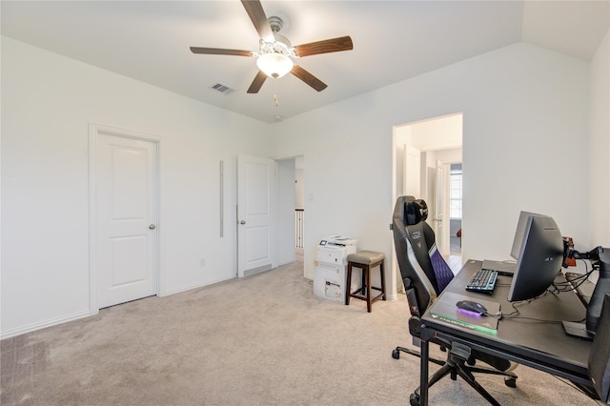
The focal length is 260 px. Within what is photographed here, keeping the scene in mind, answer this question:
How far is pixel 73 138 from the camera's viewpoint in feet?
9.00

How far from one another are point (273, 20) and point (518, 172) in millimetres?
2575

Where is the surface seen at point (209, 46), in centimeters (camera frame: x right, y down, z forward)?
(-91, -150, 243)

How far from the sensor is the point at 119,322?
2668 mm

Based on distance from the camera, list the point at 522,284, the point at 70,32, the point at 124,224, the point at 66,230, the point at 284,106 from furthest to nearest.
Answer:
1. the point at 284,106
2. the point at 124,224
3. the point at 66,230
4. the point at 70,32
5. the point at 522,284

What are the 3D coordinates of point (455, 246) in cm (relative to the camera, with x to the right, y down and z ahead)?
(427, 123, 725)

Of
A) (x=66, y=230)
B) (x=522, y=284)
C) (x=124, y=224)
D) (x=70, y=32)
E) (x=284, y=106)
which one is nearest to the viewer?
(x=522, y=284)

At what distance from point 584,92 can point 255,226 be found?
4158 mm

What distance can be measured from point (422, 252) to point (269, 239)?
3.23 metres

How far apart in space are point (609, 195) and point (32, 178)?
15.3 ft

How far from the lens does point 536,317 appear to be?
3.69 feet

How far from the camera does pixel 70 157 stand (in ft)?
8.91

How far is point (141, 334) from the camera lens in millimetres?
2445

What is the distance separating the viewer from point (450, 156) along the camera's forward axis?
539cm

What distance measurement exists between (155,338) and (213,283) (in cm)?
154

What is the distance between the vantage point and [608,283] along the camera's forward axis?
3.17 ft

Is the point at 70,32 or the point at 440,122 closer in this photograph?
the point at 70,32

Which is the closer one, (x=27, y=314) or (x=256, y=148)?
(x=27, y=314)

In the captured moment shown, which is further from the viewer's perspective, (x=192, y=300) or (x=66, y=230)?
(x=192, y=300)

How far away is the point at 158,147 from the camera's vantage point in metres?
3.44

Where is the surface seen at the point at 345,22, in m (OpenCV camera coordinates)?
(0.33, -1.47, 2.08)

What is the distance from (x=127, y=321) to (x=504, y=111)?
14.4ft

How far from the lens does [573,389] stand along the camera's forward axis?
1697mm
